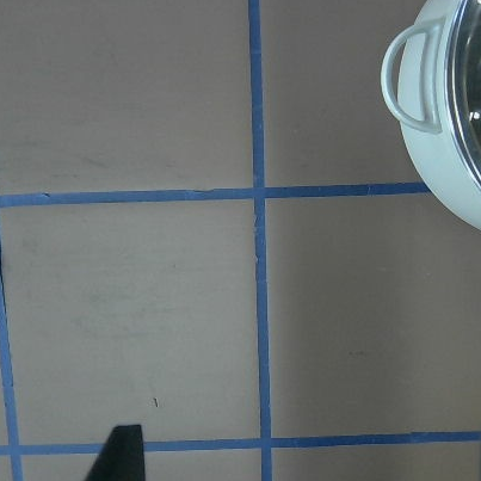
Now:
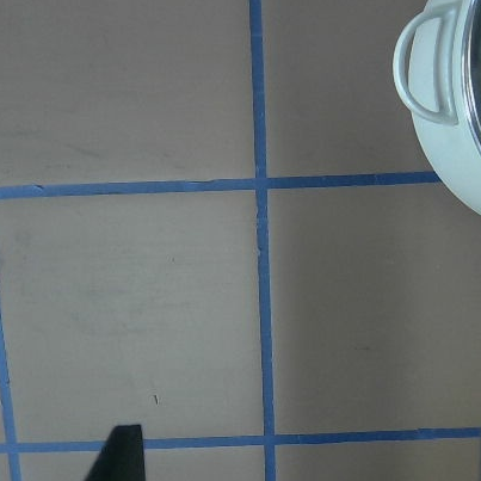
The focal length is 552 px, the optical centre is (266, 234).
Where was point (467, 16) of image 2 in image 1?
[451, 34]
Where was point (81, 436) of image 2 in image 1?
[82, 438]
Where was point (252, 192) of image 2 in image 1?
[250, 201]
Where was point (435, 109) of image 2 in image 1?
[420, 118]
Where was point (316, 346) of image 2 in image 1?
[312, 351]
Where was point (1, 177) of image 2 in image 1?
[10, 185]
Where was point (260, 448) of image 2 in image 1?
[257, 451]
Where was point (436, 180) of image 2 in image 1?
[426, 191]
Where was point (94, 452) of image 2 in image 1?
[95, 454]
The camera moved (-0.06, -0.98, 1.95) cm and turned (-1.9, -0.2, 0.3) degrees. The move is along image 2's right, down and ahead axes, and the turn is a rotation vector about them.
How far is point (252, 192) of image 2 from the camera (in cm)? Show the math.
Same point in image 1: (250, 201)
Lens distortion: small
Corrected for the turn = (250, 201) rotated by (1.9, 0.2, -0.3) degrees = (252, 183)
Shift in y = 183 − 192 = -9 px, too small to triangulate
Estimated depth ≈ 47.3 cm
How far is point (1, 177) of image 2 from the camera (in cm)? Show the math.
Same point in image 1: (10, 185)
Lens distortion: small
Corrected for the turn = (10, 185) rotated by (1.9, 0.2, -0.3) degrees = (11, 168)
Shift in x = 11 − 1 = 10 px
Pixels from centre = 11 − 266 = -255 px
Depth = (focal length × move right − pixels from centre × move ahead) ÷ shift = (552 × (-0.06) − (-255) × 1.95) ÷ 10 = (-33.12 − (-497.25)) ÷ 10 = 464.13 ÷ 10 = 46.4 cm
